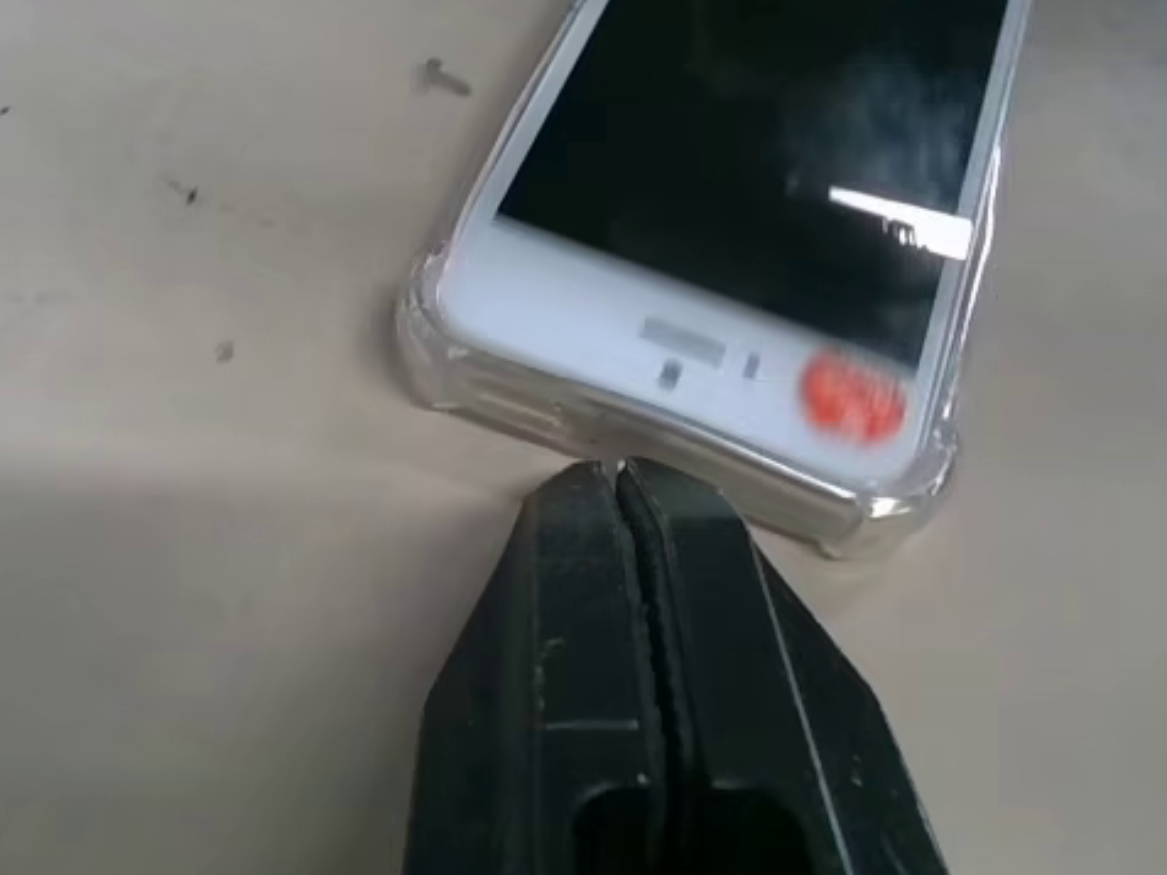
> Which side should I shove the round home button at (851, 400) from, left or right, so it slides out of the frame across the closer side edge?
left
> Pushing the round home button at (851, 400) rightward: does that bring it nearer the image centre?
no
